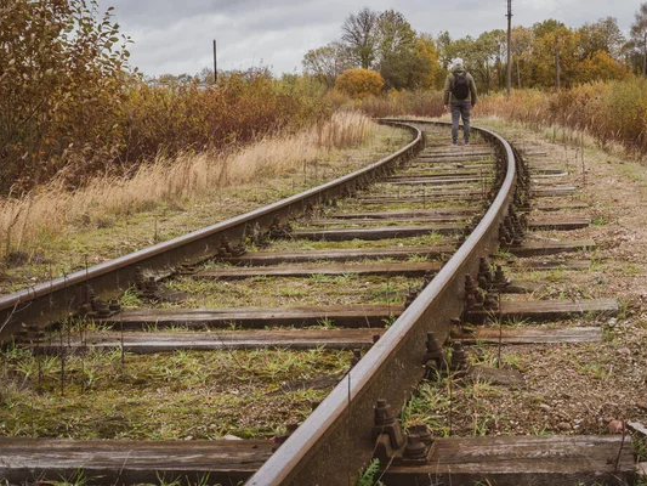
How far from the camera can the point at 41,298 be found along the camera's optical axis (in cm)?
415

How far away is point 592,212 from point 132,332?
485cm

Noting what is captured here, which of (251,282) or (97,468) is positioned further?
(251,282)

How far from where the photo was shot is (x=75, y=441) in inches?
101

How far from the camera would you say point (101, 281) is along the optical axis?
183 inches

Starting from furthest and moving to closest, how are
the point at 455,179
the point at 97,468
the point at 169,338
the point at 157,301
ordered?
the point at 455,179 → the point at 157,301 → the point at 169,338 → the point at 97,468

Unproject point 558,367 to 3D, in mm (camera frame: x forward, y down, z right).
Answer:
(3183, 508, 962)

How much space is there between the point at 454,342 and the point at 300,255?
2.37 m

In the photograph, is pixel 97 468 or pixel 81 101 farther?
pixel 81 101

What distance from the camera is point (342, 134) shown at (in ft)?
57.6

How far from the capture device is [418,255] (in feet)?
18.0

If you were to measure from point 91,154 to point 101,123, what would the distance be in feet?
1.33

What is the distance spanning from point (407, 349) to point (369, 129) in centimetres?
1895

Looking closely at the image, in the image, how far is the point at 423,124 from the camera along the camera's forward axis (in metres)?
29.4

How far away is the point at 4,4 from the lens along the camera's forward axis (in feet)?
26.0

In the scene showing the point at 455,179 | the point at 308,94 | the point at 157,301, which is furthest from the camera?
the point at 308,94

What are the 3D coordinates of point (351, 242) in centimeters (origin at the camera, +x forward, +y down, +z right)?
(621, 0, 22)

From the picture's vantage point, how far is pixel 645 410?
106 inches

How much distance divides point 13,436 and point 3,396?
1.46ft

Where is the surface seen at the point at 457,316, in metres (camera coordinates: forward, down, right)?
(3.82, 0.36, 0.65)

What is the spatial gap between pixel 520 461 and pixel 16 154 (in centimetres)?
720

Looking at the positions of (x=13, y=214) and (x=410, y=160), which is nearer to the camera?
(x=13, y=214)

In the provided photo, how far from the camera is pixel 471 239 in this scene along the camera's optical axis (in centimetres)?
488
